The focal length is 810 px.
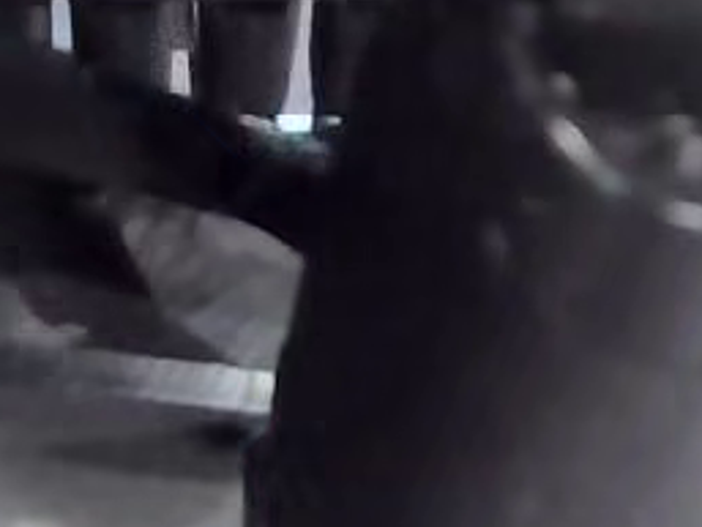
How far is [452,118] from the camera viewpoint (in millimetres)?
51

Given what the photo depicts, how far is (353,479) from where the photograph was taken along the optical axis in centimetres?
6.5

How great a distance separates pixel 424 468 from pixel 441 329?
0.44 inches

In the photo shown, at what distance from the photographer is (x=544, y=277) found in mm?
50

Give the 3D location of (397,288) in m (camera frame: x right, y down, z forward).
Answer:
(0.003, 0.002, 0.057)

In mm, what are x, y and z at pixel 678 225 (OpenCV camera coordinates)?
(17, -2, 47)

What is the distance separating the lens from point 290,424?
0.07 m

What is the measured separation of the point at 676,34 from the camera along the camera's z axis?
0.175ft

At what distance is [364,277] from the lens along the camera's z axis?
59 mm

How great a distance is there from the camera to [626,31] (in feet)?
0.17

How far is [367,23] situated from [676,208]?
59mm

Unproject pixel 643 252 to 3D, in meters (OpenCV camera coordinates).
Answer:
(0.015, -0.001, 0.048)

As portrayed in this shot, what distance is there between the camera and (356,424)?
64mm

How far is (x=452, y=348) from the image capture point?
0.183ft
